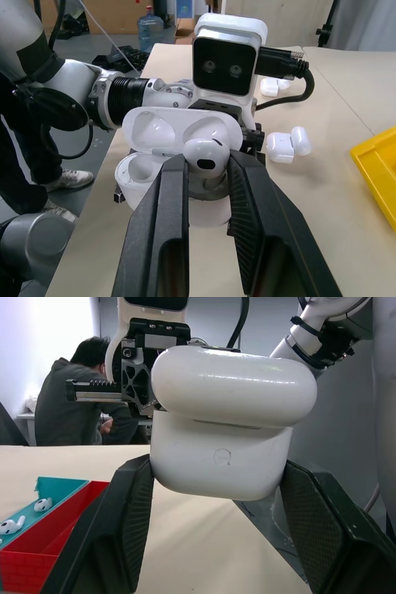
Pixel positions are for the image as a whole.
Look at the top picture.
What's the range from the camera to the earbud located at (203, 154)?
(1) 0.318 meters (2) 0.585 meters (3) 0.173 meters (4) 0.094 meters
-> 4
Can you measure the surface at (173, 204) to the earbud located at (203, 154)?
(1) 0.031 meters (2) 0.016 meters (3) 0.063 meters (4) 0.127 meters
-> 1
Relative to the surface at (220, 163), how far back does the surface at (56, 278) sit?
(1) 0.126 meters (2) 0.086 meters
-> 1
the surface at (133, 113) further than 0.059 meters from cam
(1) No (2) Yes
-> 2
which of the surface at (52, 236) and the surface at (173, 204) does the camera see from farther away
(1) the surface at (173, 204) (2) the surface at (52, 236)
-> 2
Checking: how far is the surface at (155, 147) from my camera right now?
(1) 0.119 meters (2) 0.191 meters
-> 1
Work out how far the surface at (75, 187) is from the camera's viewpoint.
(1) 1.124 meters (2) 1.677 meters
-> 1
